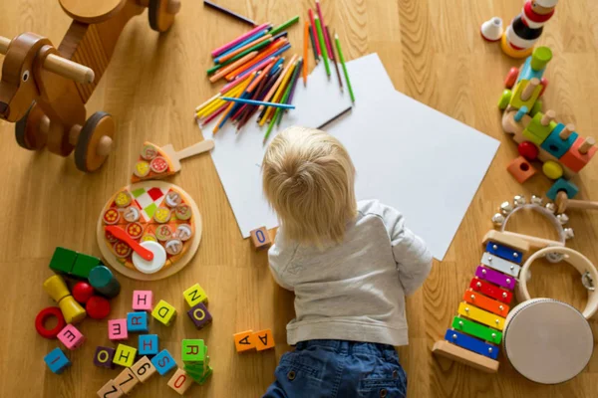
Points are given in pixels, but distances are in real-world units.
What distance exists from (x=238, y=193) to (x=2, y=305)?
522 millimetres

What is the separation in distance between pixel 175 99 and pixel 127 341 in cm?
54

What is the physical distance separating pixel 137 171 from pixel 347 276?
0.53 m

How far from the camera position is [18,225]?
1.21 metres

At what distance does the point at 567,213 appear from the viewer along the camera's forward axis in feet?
4.08

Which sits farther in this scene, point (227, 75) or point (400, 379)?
point (227, 75)

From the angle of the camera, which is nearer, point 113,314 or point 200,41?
point 113,314

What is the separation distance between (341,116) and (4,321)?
0.81m

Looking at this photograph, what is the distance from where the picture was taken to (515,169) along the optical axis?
1.25 metres

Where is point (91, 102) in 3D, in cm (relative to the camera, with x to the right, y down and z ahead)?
(-47, -22, 131)

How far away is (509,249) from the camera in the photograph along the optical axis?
3.84 ft

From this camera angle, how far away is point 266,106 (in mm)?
1287

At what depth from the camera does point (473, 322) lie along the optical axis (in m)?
1.12

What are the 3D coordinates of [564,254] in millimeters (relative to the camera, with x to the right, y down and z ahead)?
(535, 111, 1165)

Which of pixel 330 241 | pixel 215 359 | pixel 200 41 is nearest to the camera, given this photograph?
pixel 330 241

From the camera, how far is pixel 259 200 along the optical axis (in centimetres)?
123

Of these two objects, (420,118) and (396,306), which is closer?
(396,306)

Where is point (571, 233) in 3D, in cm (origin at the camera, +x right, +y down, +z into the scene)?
(57, 7, 121)

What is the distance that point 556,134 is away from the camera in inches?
47.3

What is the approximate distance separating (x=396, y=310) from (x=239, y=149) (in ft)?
1.62

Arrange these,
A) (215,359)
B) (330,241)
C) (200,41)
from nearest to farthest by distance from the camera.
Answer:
(330,241) < (215,359) < (200,41)

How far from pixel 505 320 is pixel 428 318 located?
15 cm

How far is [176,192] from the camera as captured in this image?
1.22 m
